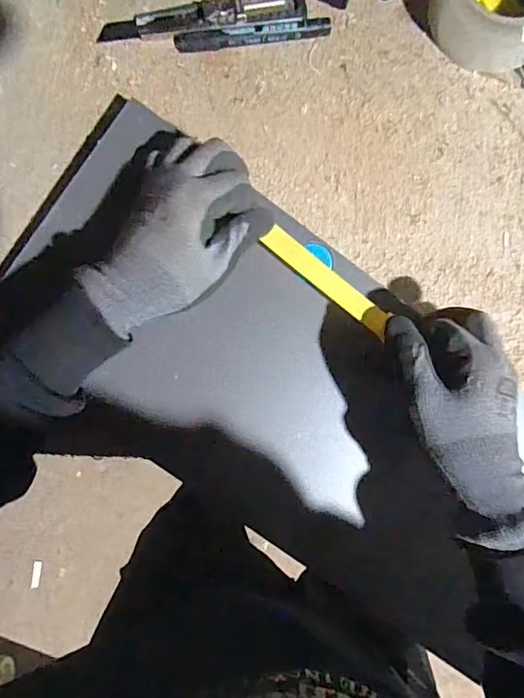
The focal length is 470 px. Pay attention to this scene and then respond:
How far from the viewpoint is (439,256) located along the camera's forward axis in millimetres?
428

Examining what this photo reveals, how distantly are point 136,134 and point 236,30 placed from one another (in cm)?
13.0

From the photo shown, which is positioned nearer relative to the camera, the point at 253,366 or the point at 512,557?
the point at 512,557

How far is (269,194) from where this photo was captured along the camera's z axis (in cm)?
42.2

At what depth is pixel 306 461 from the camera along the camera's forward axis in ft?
1.339

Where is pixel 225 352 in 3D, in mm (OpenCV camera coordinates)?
(-31, 3, 404)

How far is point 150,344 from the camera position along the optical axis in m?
0.384

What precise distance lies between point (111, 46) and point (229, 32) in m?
0.103

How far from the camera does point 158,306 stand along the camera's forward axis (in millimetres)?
323

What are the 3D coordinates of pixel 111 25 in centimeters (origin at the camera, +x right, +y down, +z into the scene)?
(-13.1, -28.2, 41.3)

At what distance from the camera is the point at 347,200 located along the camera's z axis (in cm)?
42.4

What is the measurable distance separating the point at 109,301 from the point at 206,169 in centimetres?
11.4

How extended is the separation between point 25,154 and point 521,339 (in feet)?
1.534

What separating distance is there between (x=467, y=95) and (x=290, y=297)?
0.245 m

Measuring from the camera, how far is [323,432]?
0.408 metres

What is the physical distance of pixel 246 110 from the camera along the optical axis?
0.418 meters

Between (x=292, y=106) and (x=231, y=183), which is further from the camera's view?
(x=292, y=106)

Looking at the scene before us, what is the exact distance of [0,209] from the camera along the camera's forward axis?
0.411 metres

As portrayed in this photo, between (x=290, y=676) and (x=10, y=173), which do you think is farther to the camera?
(x=10, y=173)

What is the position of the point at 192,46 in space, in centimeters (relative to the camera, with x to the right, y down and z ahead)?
(-6.0, -26.3, 41.3)

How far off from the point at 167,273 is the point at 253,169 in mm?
161
